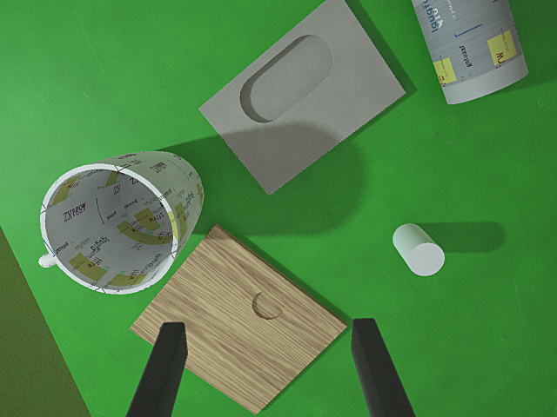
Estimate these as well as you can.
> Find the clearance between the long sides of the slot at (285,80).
41 mm
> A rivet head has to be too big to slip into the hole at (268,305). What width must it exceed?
34 mm
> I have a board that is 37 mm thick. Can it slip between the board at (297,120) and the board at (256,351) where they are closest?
Yes
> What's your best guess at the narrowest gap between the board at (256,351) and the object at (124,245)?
17 mm
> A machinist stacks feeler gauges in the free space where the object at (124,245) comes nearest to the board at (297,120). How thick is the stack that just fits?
40 mm
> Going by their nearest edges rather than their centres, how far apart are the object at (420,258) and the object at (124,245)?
182 mm
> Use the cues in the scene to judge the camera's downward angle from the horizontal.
73 deg
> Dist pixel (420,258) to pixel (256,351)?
199 mm
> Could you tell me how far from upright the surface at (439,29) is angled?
33 deg
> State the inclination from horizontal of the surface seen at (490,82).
16 deg
